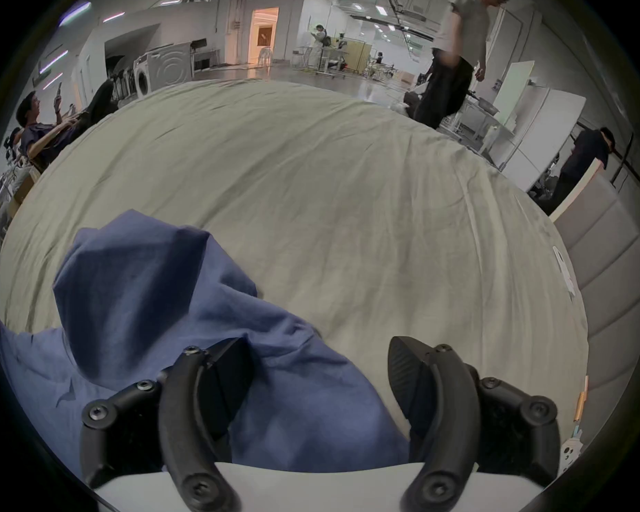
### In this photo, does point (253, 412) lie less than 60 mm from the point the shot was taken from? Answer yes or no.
No.

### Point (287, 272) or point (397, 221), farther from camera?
Point (397, 221).

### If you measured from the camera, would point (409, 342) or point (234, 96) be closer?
Point (409, 342).

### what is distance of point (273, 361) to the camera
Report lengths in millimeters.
~103 mm.

